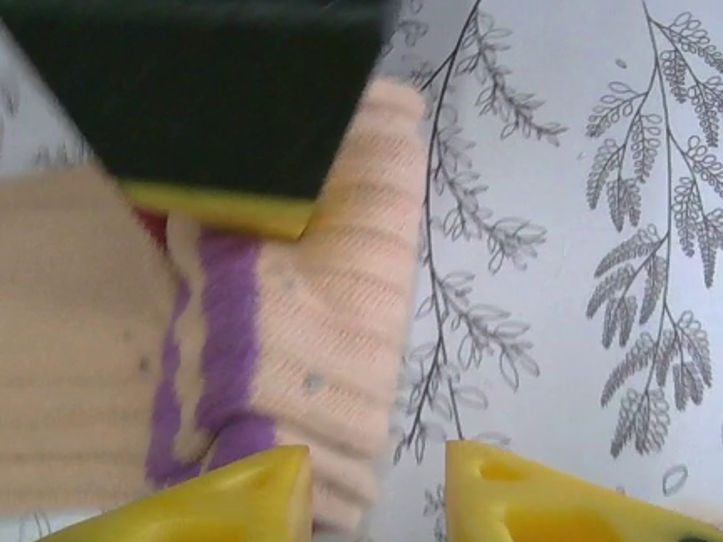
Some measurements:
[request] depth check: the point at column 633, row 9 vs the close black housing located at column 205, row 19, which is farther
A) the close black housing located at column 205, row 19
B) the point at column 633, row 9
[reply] B) the point at column 633, row 9
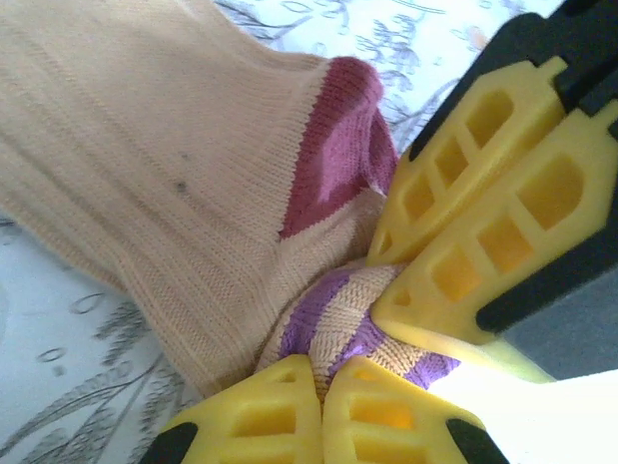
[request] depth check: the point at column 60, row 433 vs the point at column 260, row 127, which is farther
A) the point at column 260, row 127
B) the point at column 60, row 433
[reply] A) the point at column 260, row 127
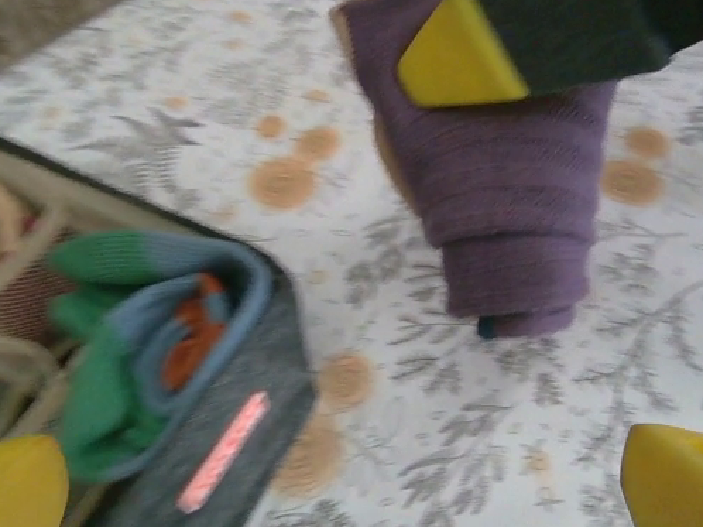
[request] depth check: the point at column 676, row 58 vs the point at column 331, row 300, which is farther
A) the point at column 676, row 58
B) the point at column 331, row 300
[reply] A) the point at column 676, row 58
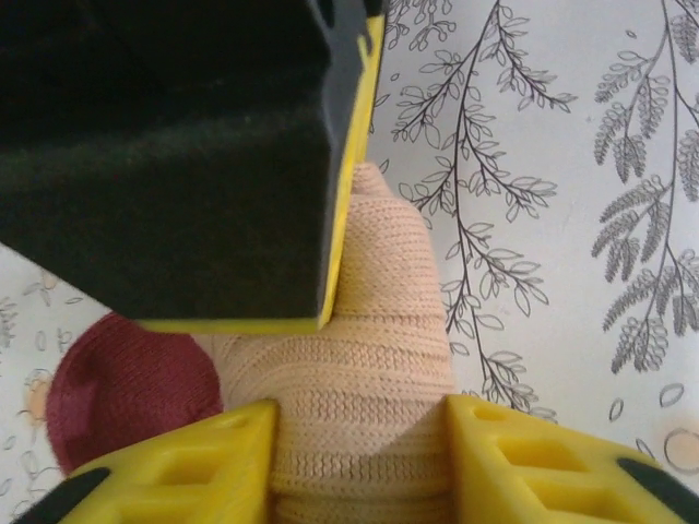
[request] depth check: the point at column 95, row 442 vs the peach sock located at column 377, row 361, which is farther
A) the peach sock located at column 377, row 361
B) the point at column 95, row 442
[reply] B) the point at column 95, row 442
